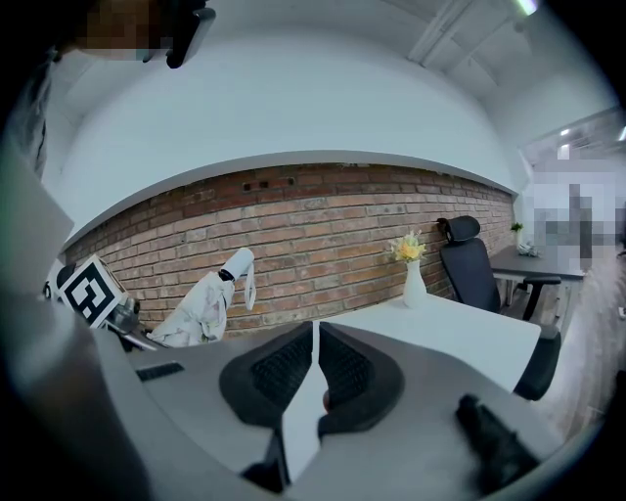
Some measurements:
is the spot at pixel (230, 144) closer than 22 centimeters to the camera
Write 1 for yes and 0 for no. 0
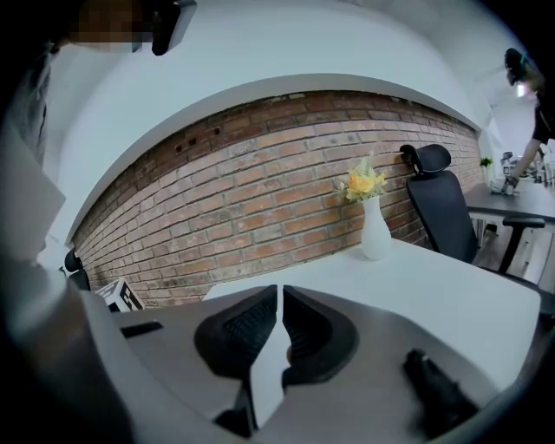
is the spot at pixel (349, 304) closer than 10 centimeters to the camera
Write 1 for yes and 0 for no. 1
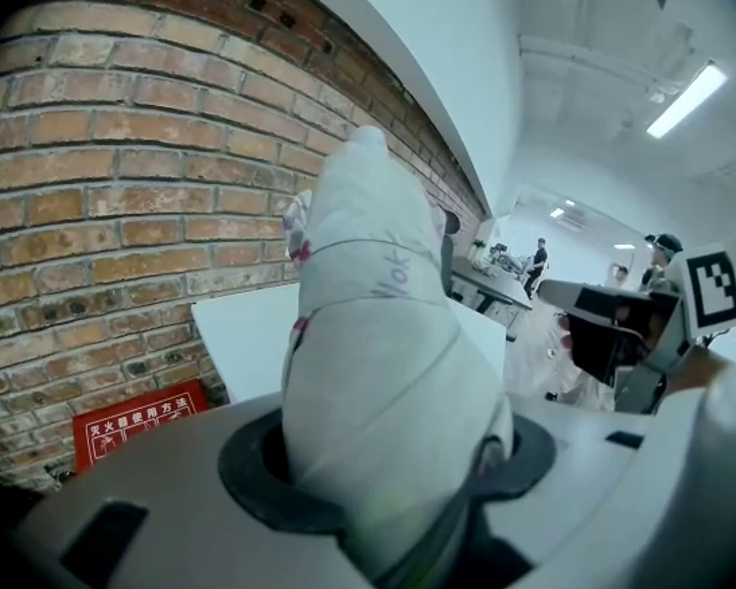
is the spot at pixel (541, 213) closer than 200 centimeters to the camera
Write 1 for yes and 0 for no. 0
